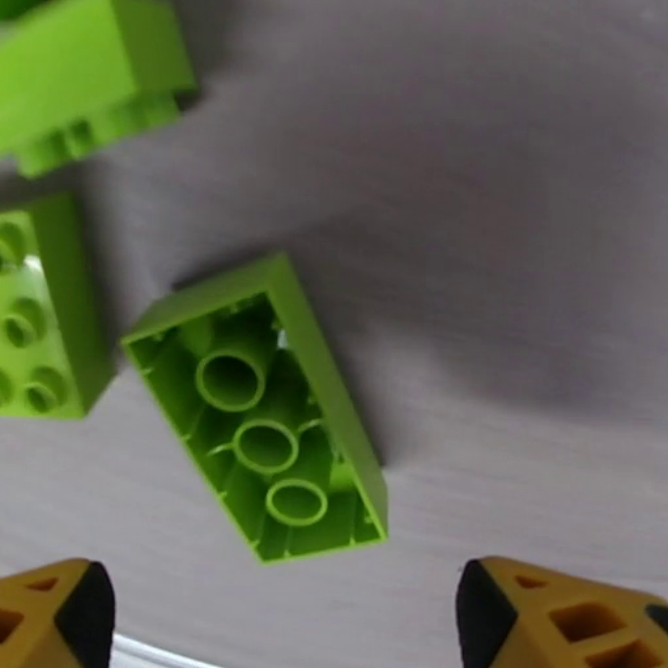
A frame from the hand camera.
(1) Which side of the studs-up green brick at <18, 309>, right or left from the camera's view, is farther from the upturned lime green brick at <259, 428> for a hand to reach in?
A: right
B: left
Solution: B
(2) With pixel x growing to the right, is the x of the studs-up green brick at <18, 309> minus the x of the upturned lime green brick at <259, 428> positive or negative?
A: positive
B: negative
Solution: B
